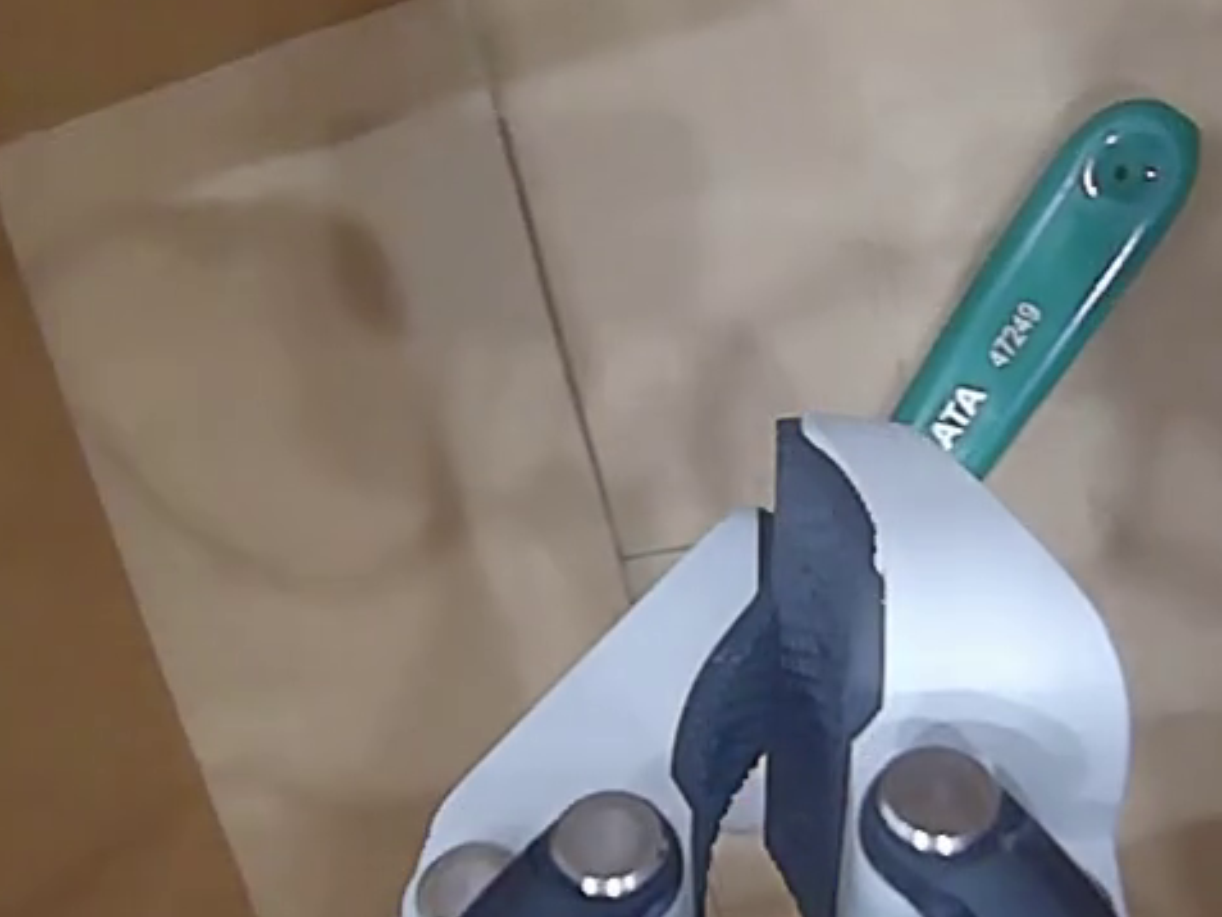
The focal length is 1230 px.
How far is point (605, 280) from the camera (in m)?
0.221
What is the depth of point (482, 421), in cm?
23.4
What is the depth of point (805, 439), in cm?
12.3
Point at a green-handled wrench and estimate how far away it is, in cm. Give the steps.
Pixel: (1051, 272)
Edges: (998, 238), (1108, 317)
Size in pixels = √((1108 - 998)² + (317 - 238)²) = 135 px
Physical size ≈ 2.2 cm
Depth = focal length · physical size / size in pixels = 1230 · 2.2 / 135 = 20.0 cm
